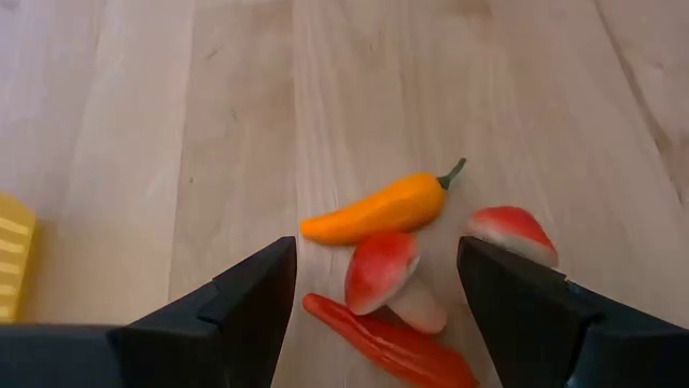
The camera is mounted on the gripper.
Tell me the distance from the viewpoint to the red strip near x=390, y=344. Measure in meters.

0.106 meters

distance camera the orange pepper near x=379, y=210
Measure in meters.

0.119 meters

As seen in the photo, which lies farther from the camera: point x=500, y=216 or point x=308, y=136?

point x=308, y=136

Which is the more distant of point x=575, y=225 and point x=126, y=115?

point x=126, y=115

